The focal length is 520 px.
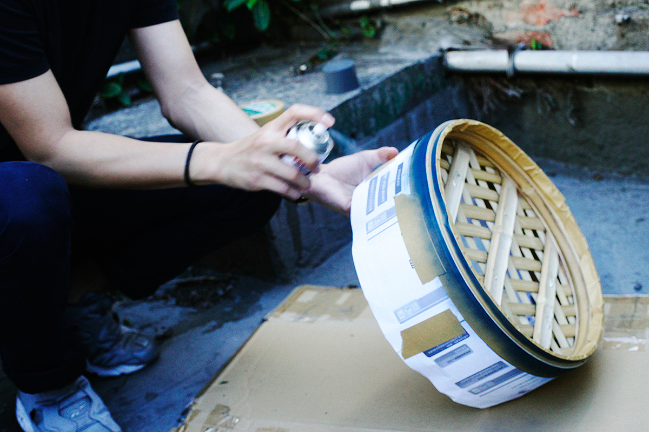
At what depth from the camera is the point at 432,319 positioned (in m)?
0.74

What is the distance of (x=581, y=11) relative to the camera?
188cm

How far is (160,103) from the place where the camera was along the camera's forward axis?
1293 mm

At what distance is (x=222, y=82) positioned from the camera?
88.2 inches

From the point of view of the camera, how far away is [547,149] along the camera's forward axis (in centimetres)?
215

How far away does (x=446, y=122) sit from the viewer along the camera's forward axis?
862 millimetres

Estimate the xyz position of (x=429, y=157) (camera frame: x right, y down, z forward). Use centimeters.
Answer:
(16, -9, 78)

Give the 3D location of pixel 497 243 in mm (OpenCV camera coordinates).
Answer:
(298, 47, 894)

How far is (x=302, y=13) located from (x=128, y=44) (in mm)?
852

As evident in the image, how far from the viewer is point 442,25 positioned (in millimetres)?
2234

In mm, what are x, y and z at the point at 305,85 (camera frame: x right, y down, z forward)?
(-74, -515, 2047)

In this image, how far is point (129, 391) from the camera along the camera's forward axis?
4.23 feet

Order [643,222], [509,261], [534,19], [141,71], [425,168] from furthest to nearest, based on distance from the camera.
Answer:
[141,71], [534,19], [643,222], [509,261], [425,168]

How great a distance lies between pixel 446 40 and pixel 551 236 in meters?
1.40

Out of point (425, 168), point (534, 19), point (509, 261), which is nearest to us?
point (425, 168)

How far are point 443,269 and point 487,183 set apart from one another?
380 millimetres

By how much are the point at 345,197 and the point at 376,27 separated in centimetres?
166

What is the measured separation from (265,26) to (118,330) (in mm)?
1658

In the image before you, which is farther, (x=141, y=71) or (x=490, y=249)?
(x=141, y=71)

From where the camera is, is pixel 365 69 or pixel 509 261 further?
pixel 365 69

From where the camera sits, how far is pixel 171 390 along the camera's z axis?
129cm

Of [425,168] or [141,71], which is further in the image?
[141,71]

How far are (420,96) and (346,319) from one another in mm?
1194
